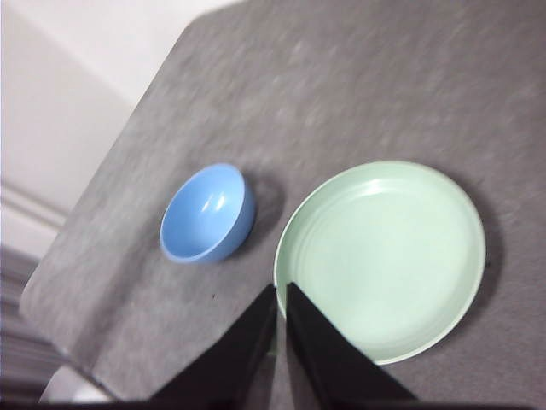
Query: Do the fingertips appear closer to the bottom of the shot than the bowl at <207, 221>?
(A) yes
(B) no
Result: (A) yes
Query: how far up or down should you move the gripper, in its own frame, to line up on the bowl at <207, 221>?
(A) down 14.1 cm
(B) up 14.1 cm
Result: (A) down 14.1 cm
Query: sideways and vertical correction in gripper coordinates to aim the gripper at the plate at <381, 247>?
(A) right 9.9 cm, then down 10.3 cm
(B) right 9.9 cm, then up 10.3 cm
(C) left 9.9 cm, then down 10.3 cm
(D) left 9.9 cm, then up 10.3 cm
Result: (A) right 9.9 cm, then down 10.3 cm
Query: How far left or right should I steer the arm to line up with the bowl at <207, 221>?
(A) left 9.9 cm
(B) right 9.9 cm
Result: (A) left 9.9 cm
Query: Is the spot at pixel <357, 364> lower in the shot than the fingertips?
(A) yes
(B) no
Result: (A) yes
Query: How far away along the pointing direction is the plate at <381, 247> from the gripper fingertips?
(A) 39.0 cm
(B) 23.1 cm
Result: (B) 23.1 cm
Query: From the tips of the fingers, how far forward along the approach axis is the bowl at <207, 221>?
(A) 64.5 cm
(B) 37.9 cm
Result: (B) 37.9 cm
